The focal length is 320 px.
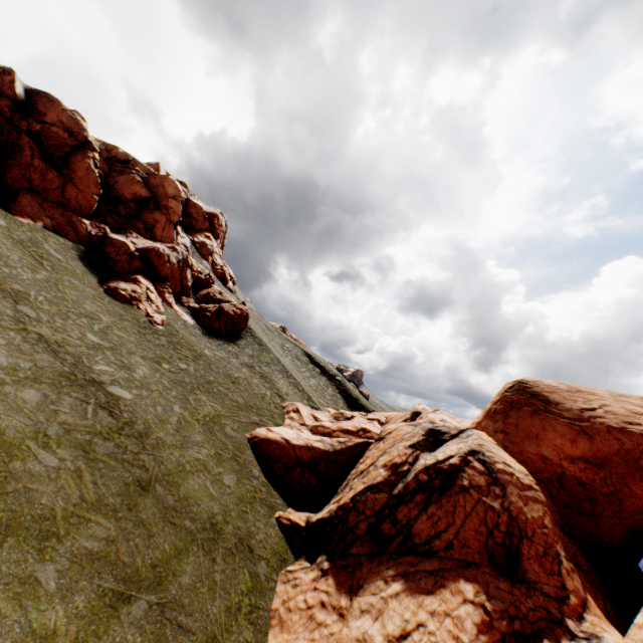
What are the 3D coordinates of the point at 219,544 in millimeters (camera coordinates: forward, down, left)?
(16000, 11075, 5075)

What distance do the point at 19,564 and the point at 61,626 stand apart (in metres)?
2.34

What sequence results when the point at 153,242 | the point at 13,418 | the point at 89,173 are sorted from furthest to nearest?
the point at 153,242, the point at 89,173, the point at 13,418

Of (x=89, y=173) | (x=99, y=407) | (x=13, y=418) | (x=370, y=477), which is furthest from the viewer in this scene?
(x=89, y=173)

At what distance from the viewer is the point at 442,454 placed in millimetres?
17938

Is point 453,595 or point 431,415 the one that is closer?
point 453,595

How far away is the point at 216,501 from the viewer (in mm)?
18000

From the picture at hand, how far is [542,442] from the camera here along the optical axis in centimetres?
1772

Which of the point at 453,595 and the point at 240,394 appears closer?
the point at 453,595

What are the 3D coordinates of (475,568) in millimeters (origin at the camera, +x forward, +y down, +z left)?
(13664, 10483, -6554)

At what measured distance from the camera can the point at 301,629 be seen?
45.8 ft

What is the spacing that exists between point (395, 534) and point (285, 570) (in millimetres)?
6132

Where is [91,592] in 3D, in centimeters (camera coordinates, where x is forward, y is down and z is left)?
(1119, 942, 799)

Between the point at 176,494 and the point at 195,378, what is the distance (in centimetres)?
1224

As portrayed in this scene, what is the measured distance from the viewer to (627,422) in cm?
1694

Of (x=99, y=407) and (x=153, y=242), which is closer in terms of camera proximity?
(x=99, y=407)

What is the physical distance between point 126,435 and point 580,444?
2408cm

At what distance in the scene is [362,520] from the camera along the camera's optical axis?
17.3 m

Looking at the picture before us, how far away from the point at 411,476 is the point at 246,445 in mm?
12663

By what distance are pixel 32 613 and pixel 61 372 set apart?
434 inches

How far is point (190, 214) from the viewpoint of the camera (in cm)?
5947

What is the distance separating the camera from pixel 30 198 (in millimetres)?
27719

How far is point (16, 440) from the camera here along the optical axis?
12695 millimetres
